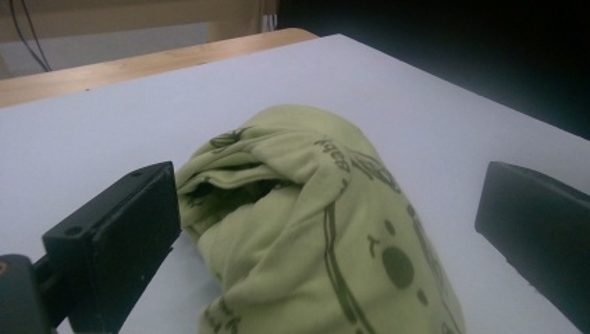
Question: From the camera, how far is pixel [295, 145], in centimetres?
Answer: 11.5 cm.

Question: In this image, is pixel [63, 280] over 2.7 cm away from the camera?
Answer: Yep.

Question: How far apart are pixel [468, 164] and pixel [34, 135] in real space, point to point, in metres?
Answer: 0.376 m.

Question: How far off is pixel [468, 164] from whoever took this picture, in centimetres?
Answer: 28.5 cm.

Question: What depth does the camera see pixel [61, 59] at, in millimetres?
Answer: 1218 mm.

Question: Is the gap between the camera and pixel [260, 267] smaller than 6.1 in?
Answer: Yep.

